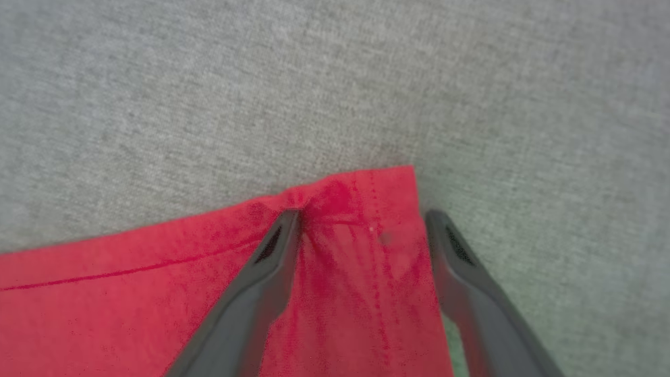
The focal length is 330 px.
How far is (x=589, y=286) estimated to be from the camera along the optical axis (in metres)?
0.091

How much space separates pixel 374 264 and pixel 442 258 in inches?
0.77

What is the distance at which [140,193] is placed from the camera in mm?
92

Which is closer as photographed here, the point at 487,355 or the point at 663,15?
the point at 487,355

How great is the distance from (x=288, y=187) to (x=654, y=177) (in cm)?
10.9

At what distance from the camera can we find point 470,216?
0.300 ft

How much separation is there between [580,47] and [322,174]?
0.280 ft

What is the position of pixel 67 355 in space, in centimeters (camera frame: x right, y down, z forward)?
(-7.7, 4.8, 9.5)

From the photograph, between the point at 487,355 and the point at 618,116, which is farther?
the point at 618,116

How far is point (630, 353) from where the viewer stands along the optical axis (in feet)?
0.294

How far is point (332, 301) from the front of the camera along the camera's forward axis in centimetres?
9.3

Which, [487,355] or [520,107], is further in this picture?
[520,107]

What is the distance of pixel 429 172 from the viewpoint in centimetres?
9.2

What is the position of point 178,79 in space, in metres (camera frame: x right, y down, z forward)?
(-0.042, -0.029, 0.093)

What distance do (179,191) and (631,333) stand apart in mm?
138

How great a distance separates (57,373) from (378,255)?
0.099 m

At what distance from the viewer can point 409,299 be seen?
0.092 metres

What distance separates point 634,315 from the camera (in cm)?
9.0

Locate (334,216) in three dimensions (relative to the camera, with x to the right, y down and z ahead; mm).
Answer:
(0, 8, 93)

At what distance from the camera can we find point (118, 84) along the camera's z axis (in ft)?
0.305

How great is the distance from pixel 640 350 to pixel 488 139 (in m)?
0.080
